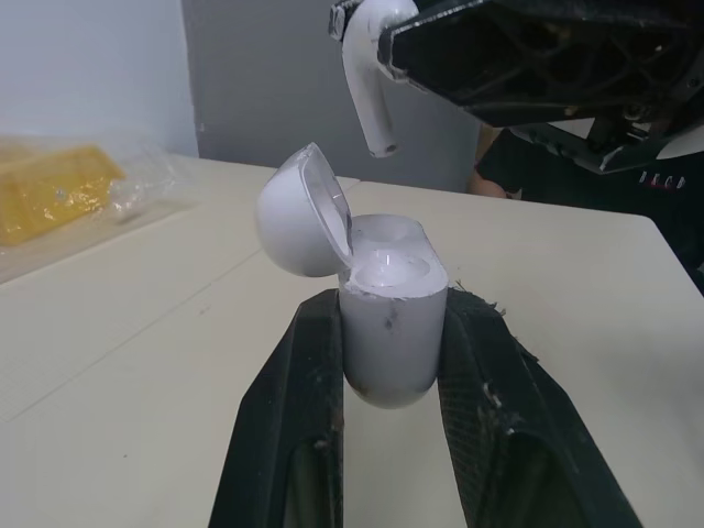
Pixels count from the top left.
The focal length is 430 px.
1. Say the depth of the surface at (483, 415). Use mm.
About 63 mm.
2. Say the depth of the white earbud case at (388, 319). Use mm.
About 74 mm.
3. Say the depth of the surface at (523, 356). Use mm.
About 68 mm.
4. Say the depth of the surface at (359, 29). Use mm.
About 72 mm.
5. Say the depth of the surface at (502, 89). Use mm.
About 73 mm.
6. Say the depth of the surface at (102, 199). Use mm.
About 470 mm.
